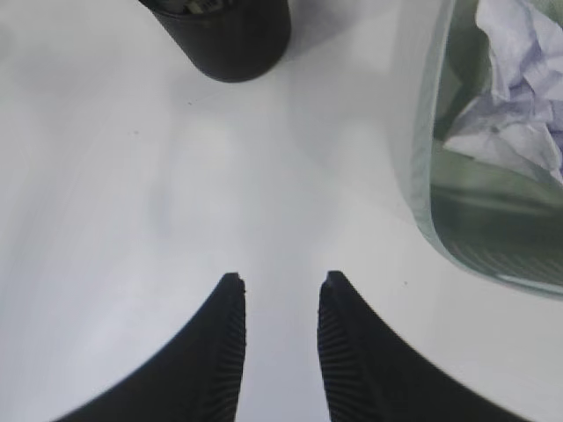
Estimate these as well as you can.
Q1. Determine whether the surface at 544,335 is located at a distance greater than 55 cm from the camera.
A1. no

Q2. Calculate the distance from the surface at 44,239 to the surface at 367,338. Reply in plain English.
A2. A straight line from the surface at 44,239 to the surface at 367,338 would be 30.0 cm long.

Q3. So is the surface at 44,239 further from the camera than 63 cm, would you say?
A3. no

